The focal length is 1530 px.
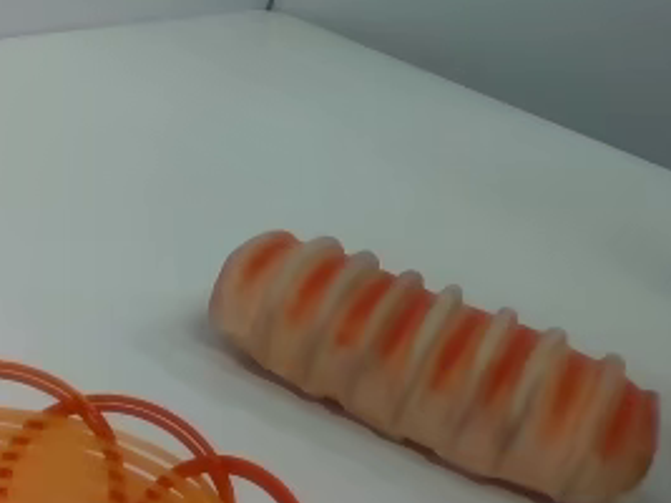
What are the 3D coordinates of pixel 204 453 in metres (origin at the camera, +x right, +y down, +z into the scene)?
(-0.028, 0.044, 0.335)

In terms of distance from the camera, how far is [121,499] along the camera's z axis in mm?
325

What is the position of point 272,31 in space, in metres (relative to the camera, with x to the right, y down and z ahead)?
(-0.037, -0.129, 0.893)

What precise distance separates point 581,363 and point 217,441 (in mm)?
110

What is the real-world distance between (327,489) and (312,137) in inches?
12.65

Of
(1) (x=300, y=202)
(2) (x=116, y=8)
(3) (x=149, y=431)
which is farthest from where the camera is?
(2) (x=116, y=8)

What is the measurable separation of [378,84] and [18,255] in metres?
0.39

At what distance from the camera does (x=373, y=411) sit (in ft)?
1.48

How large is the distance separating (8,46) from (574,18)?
1.118 ft

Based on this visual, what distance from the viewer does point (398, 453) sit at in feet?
1.48

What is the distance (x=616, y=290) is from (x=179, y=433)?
344 millimetres

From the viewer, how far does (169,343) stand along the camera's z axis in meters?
0.47

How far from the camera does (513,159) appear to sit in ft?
2.59

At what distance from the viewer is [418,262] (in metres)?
0.61

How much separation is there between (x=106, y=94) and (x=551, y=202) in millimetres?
220

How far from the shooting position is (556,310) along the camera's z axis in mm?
603

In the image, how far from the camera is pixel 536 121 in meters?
0.88

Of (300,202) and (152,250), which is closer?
(152,250)

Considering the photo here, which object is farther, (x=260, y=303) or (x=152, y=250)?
(x=152, y=250)

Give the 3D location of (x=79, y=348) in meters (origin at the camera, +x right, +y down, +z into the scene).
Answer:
(-0.075, 0.029, 0.450)

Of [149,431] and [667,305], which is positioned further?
[667,305]

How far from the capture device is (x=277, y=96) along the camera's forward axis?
763 millimetres

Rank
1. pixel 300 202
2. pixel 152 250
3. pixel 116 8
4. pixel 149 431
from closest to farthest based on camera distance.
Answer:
pixel 149 431
pixel 152 250
pixel 300 202
pixel 116 8
